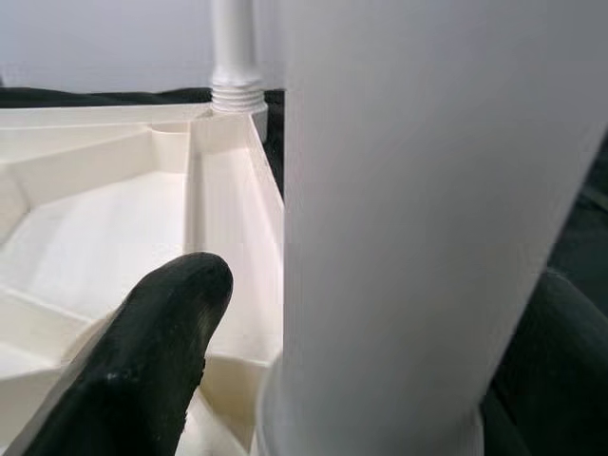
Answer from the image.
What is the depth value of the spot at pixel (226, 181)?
307 mm

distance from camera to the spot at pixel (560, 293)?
67 mm

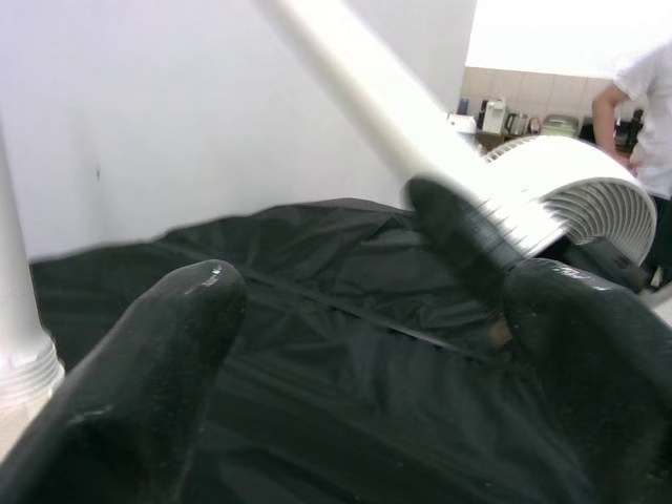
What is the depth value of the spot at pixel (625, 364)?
65 mm

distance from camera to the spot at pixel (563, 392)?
77 mm

